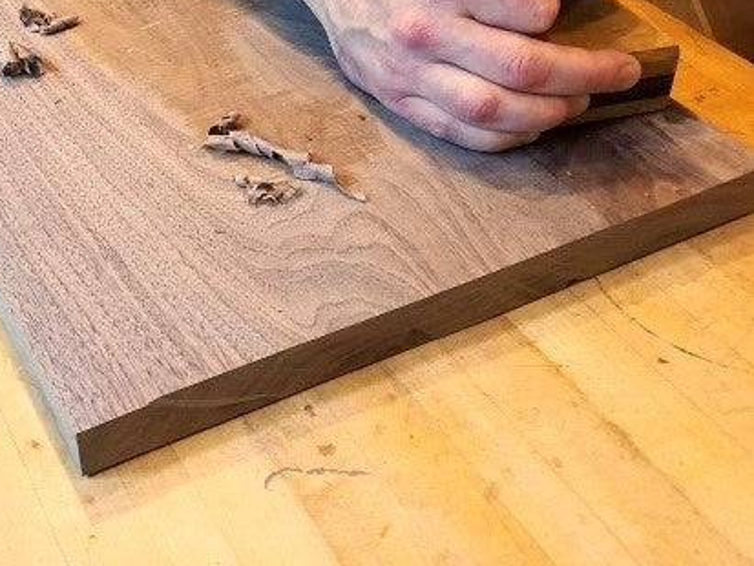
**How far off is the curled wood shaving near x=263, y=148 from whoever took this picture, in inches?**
Its depth is about 30.4 inches.

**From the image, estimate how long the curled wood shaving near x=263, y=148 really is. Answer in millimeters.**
I make the curled wood shaving near x=263, y=148 about 67 millimeters.

